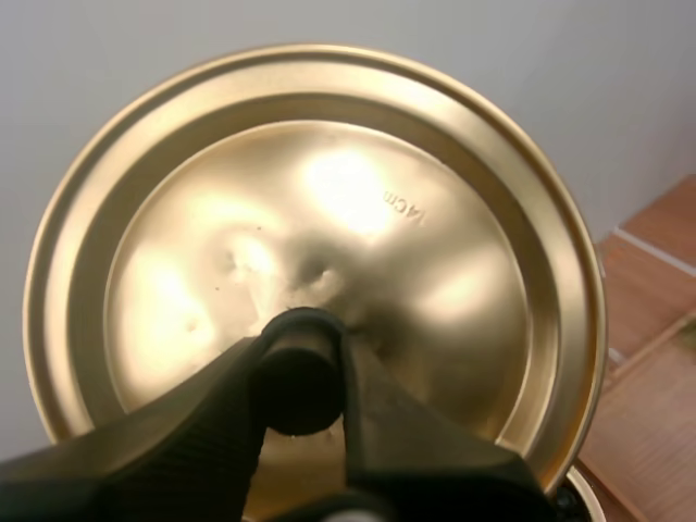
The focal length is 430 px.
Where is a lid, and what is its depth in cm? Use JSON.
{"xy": [342, 179], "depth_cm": 13.1}
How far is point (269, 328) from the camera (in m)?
0.123
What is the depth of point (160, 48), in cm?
22.2
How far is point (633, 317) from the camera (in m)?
0.533
